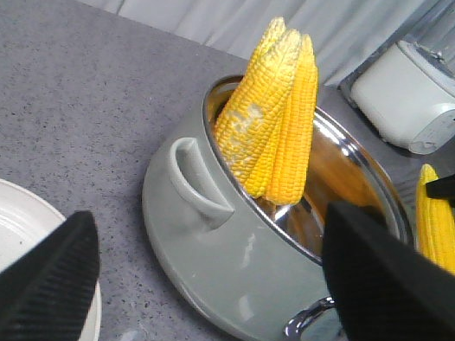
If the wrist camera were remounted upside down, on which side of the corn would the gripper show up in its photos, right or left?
right

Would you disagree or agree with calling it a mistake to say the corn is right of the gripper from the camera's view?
disagree

